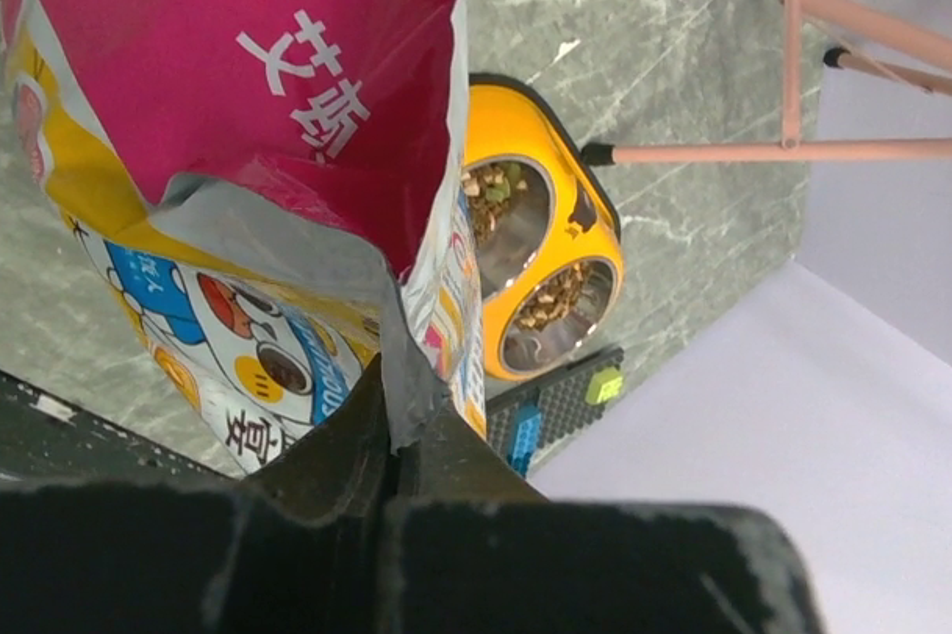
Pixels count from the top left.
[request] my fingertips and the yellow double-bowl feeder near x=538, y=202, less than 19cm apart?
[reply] No
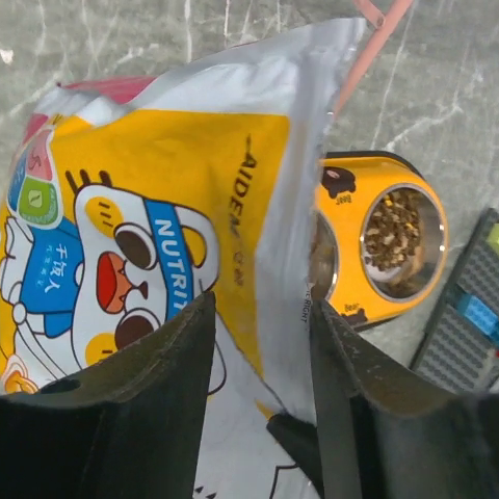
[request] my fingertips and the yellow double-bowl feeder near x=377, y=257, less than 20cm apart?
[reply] No
